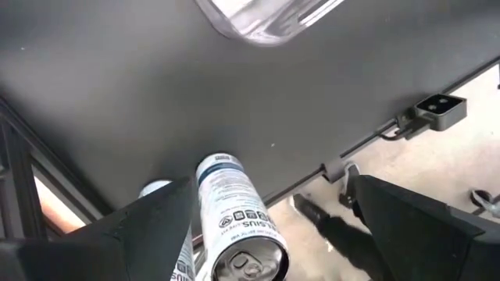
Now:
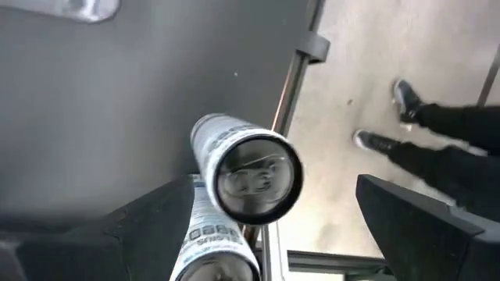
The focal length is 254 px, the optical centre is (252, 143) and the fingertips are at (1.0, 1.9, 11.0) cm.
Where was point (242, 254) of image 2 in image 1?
out of view
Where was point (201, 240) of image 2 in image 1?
[175, 275]
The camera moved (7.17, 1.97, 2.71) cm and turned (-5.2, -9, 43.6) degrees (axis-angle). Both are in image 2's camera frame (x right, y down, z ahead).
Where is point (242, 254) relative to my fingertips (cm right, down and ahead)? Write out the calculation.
In image 1: out of view, so can't triangulate
Estimated depth ≈ 15.5 cm
Right of the camera = (x - centre x) * depth / focal length = (242 - 252) * 15.5 / 254 = -0.6 cm
Down from the camera = (y - centre y) * depth / focal length = (254 - 143) * 15.5 / 254 = 6.8 cm
From the fingertips = (right, down, depth) - fingertips = (-0.6, 6.8, 15.5) - (1.0, 1.9, 11.0) = (-1.6, 4.9, 4.5) cm
Would closing now pinch that exact spot? no
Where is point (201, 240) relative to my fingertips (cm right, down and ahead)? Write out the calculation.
In image 1: (175, 275)
Lens distortion: small
Corrected for the turn = (175, 275) rotated by (5.2, 9, -43.6) degrees = (313, 250)
Disparity in x = 313 - 201 = 112 px
Pixels from centre = 313 - 252 = 61 px
Depth = (focal length * move right - pixels from centre * move ahead) / disparity = (254 * 7.17 - 61 * 2.71) / 112 = (1821.18 - 165.31) / 112 = 1655.87 / 112 = 14.8 cm
Right of the camera = (x - centre x) * depth / focal length = (201 - 252) * 14.8 / 254 = -3.0 cm
Down from the camera = (y - centre y) * depth / focal length = (240 - 143) * 14.8 / 254 = 5.7 cm
From the fingertips = (right, down, depth) - fingertips = (-3.0, 5.7, 14.8) - (1.0, 1.9, 11.0) = (-4.0, 3.8, 3.8) cm
Would closing now pinch that exact spot? no
